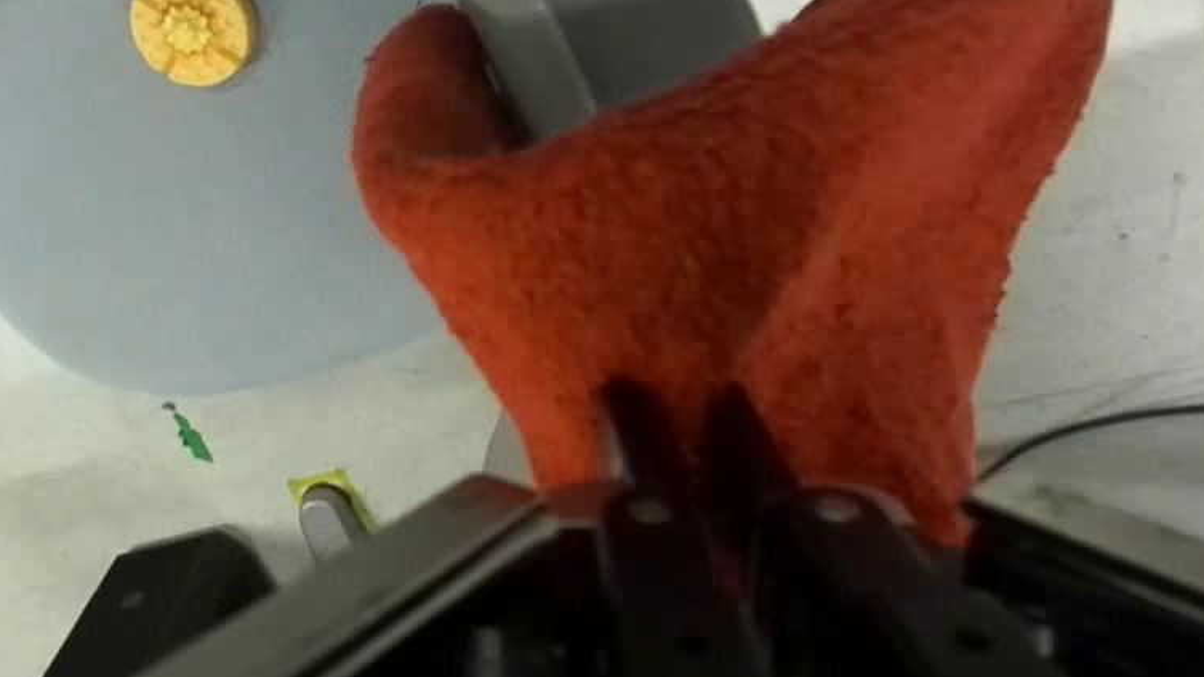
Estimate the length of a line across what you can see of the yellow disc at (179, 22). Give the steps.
True span ≈ 7.5 cm
Edges: (130, 22), (255, 22)
Span in pixels = 255 - 130 = 125 px
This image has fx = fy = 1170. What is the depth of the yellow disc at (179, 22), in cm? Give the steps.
Depth = focal length · true span / span in pixels = 1170 · 7.5 / 125 = 70.2 cm
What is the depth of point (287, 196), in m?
0.75
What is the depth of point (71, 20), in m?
0.72
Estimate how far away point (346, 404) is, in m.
1.43
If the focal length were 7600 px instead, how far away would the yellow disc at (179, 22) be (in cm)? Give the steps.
Depth = focal length · true span / span in pixels = 7600 · 7.5 / 125 = 456.0 cm
